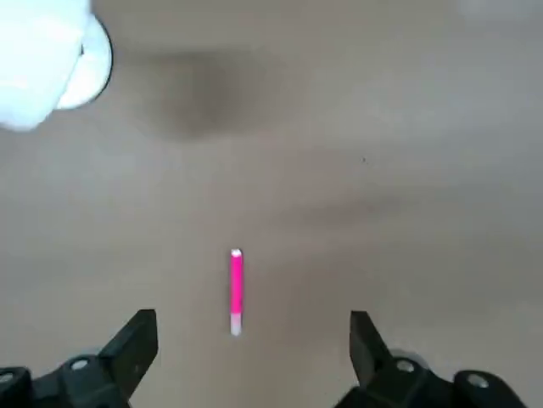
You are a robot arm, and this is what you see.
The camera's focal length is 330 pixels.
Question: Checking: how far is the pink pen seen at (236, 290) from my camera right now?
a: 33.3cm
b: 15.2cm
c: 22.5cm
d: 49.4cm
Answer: d

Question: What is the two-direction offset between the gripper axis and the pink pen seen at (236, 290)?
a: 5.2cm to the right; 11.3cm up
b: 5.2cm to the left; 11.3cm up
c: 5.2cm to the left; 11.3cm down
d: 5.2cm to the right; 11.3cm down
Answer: c

